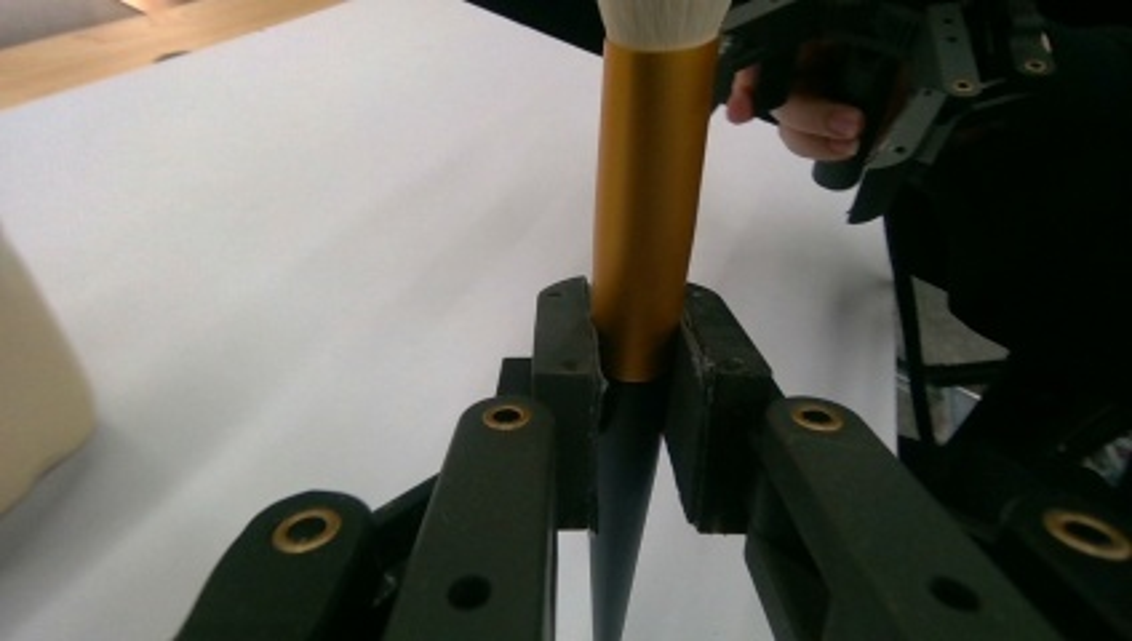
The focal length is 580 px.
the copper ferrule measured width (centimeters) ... 1.5
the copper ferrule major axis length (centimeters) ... 4.8
